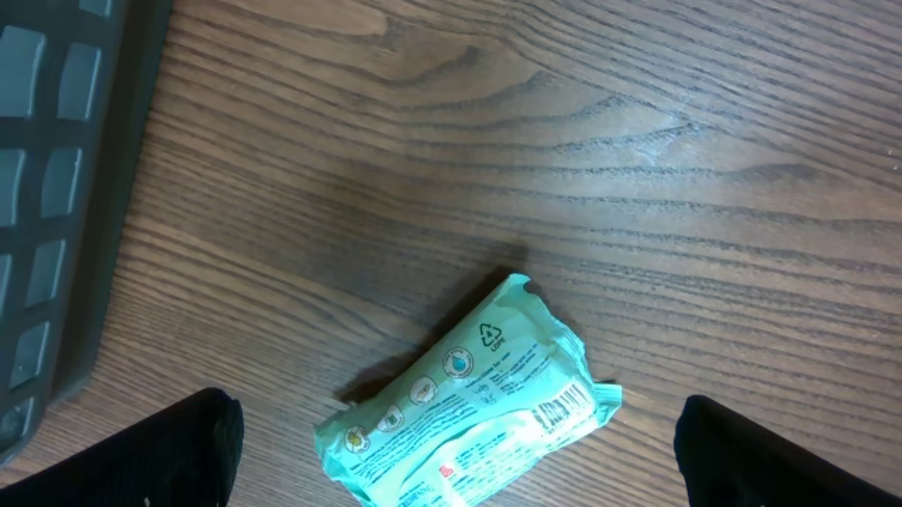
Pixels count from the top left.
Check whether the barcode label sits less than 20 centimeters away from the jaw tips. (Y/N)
Y
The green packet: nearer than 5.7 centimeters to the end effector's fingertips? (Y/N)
N
